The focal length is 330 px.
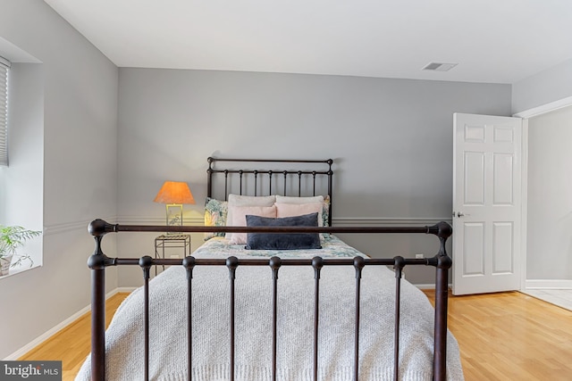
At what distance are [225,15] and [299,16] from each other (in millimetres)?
561

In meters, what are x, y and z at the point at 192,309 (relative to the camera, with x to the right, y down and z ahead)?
(-0.39, 0.50, 1.39)

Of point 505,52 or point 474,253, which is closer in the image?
point 505,52

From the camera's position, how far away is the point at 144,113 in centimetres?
361

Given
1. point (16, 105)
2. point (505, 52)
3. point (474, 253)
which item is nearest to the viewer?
point (16, 105)

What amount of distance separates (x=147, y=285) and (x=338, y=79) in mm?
3144

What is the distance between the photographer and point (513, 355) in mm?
2299

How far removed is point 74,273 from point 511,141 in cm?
465

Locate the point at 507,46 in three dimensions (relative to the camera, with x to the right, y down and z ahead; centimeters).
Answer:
(199, -129, 300)

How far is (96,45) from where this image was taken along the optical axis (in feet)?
10.2

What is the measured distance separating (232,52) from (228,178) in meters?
1.29

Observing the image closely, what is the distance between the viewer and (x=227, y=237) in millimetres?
3070

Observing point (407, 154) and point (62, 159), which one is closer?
point (62, 159)

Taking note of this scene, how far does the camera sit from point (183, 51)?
3174mm

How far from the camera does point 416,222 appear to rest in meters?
3.86

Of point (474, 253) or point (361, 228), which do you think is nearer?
point (361, 228)

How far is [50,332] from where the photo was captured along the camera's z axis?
2533mm

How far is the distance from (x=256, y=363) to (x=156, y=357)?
397mm

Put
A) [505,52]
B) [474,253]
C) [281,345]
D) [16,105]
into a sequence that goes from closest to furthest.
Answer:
[281,345] → [16,105] → [505,52] → [474,253]

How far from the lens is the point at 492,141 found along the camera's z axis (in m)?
3.73

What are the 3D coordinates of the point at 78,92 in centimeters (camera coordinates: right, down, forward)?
(-180, -85, 289)

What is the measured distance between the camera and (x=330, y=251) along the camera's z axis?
2.45 meters

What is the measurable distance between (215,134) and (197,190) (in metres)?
0.65
